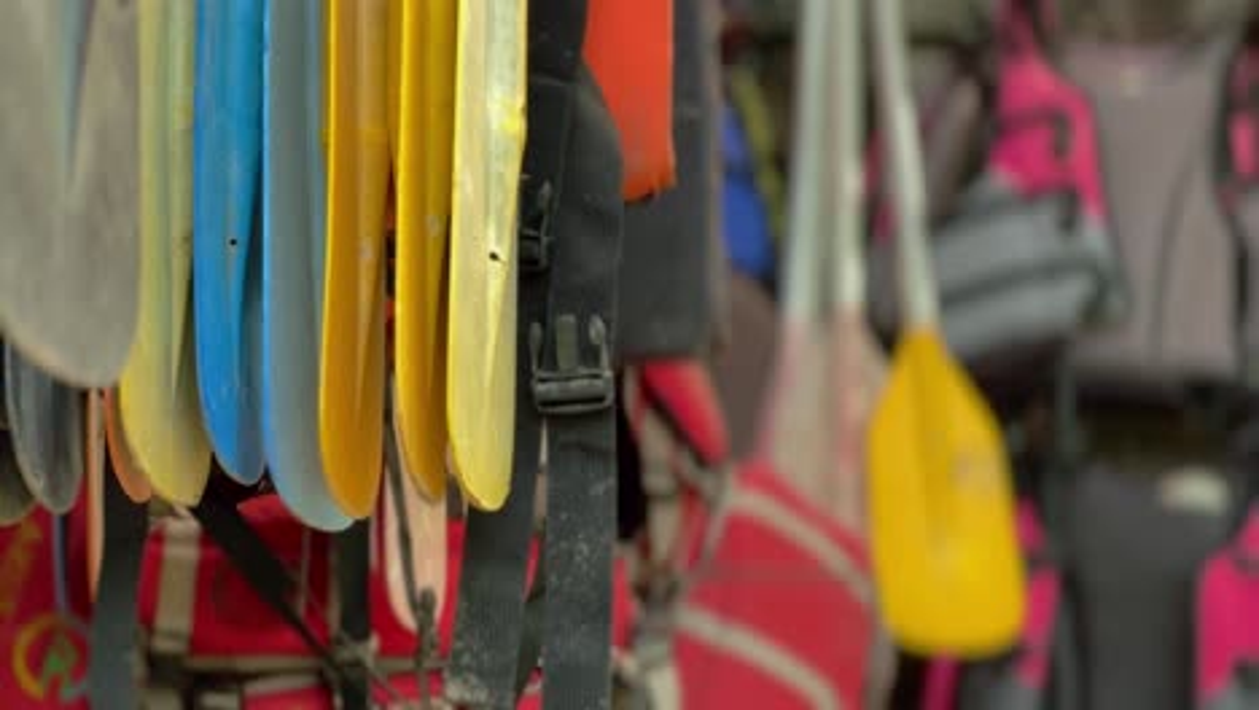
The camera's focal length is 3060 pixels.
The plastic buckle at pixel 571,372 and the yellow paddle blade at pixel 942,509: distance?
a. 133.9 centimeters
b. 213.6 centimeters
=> b.
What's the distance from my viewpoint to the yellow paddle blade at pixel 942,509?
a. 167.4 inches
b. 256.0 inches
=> a.
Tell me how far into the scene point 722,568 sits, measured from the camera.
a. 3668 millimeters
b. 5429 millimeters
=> a.
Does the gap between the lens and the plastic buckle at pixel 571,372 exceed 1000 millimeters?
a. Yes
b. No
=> a.
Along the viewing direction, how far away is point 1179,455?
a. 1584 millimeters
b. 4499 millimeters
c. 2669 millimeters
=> b.
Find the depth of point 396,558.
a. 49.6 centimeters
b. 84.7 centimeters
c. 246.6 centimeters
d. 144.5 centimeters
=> c.
